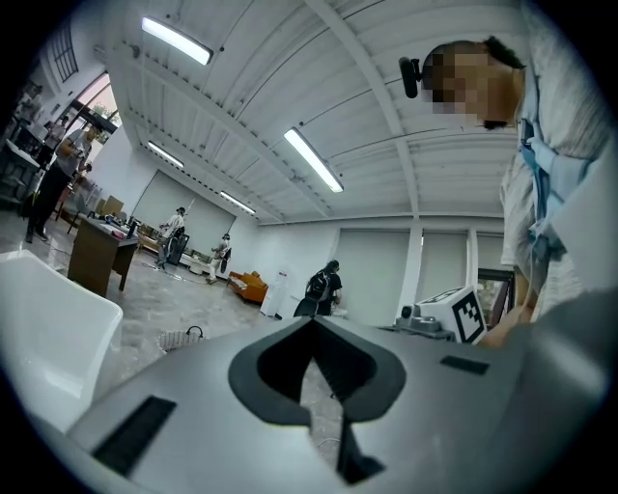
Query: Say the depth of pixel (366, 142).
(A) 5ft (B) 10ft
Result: A
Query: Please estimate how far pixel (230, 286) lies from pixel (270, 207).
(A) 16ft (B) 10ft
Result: B
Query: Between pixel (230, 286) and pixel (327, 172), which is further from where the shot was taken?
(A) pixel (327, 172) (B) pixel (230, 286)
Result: B
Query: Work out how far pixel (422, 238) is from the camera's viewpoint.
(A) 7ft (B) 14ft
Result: A
